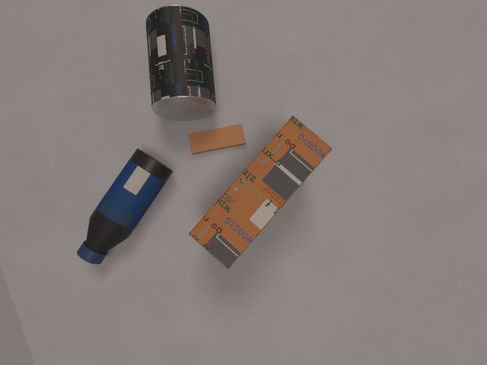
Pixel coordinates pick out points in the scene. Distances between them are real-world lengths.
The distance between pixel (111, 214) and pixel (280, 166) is 19.4 centimetres.
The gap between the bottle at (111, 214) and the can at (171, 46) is 4.5 centimetres.
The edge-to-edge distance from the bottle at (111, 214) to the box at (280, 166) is 6.7 centimetres.
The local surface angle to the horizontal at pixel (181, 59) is 11°.
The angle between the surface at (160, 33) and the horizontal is 22°.
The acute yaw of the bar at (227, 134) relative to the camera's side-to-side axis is 11°.
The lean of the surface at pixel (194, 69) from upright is 59°.
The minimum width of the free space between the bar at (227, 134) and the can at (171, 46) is 1.6 centimetres.
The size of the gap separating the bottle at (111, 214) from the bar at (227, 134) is 3.2 centimetres.
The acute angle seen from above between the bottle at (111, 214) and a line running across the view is 57°.
